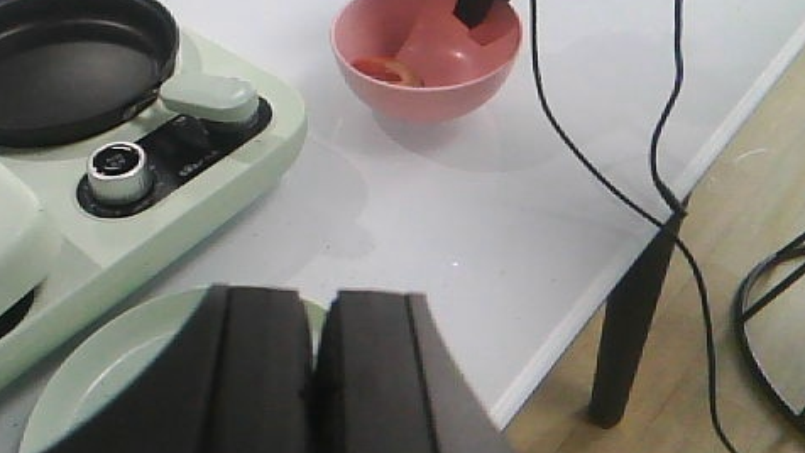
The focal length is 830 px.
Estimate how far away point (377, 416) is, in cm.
8.5
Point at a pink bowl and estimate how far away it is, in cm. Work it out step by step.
Location: (376, 36)
Endpoints: (336, 21), (504, 77)
Apparent size = √((504 - 336)² + (77 - 21)²) = 177 px
Real size ≈ 12.7 cm
Depth = focal length · real size / apparent size = 830 · 12.7 / 177 = 59.6 cm
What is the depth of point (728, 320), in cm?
141.8
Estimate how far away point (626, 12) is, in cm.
70.1
